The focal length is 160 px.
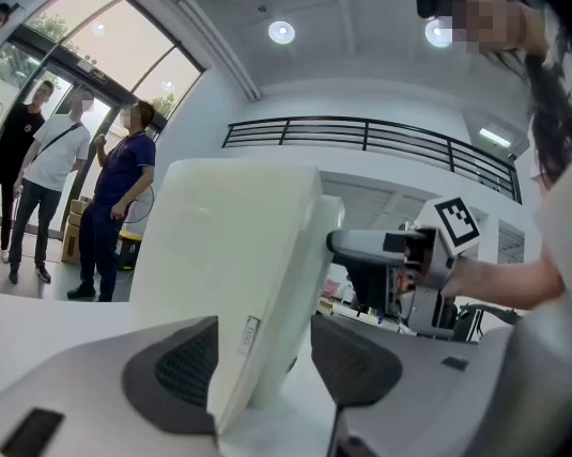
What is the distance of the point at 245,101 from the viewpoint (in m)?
3.76

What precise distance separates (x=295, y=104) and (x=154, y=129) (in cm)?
299.7

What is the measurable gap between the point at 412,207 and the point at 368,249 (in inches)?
140.64

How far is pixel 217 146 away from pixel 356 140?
295.8 cm

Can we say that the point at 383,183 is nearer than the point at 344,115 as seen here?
Yes

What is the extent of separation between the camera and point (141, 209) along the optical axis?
6.613 feet

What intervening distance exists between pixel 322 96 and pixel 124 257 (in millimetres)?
4722

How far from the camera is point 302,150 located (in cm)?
255.8

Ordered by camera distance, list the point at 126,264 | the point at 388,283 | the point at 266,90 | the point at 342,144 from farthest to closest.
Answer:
the point at 266,90 → the point at 342,144 → the point at 126,264 → the point at 388,283

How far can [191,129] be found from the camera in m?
2.69

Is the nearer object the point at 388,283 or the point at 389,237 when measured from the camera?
the point at 389,237

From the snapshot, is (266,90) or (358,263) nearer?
(358,263)

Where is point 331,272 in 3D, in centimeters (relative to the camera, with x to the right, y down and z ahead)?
(193.0, 181.8, 649.2)

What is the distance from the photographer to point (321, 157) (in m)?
2.42

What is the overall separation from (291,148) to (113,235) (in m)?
2.70

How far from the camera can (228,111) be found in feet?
11.02

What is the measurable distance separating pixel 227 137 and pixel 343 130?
265.2 cm

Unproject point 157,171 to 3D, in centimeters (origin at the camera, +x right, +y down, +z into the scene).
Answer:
(-225.5, -107.4, 227.7)

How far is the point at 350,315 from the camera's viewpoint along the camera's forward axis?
187.9 centimetres

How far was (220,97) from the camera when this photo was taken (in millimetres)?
3050

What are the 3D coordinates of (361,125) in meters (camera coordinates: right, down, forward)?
(1.376, -1.823, 2.522)

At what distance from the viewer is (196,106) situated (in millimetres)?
2596

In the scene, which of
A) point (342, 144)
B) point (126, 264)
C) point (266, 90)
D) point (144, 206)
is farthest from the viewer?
point (266, 90)
